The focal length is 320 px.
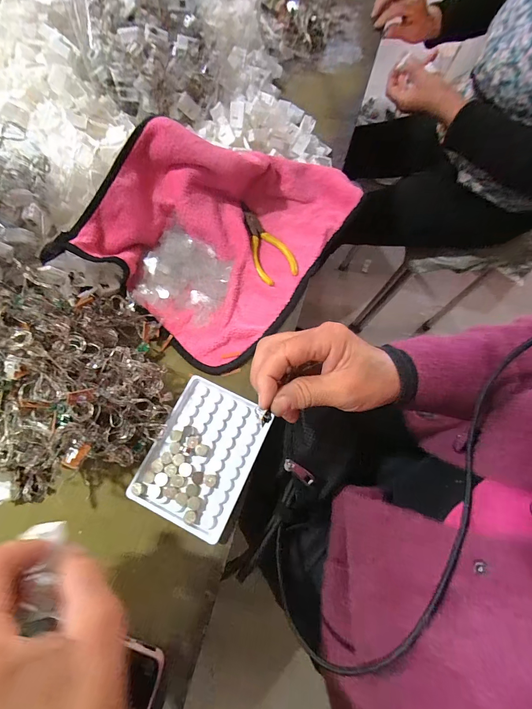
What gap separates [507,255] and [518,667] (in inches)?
34.66

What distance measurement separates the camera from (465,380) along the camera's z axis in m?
0.287

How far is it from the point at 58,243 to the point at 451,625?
1.457 feet

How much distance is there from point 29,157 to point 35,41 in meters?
0.154

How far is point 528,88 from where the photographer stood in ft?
1.775

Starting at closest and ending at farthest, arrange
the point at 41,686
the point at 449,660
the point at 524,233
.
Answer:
the point at 41,686 → the point at 449,660 → the point at 524,233

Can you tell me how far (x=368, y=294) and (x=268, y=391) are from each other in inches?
46.63

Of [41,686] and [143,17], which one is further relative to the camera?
[143,17]

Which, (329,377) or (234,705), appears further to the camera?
(234,705)

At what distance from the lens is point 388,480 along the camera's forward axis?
16.51 inches

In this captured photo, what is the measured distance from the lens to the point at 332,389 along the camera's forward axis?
0.833ft

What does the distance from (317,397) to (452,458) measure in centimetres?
16.8

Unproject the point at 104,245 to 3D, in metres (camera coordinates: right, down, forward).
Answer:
(-0.178, -0.120, 0.333)

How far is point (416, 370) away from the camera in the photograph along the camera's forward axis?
275mm

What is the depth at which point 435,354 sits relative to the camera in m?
0.291

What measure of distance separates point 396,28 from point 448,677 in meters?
1.007

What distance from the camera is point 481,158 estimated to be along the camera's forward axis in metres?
0.613

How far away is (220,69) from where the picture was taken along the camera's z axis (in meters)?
0.425

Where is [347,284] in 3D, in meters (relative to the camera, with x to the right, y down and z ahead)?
(0.327, -0.291, 1.337)

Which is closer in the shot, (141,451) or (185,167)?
(141,451)

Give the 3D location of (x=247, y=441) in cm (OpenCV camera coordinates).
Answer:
(-2.0, 8.6, 31.4)

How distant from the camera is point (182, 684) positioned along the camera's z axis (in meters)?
0.247

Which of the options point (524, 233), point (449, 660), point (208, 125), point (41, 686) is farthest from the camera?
point (524, 233)
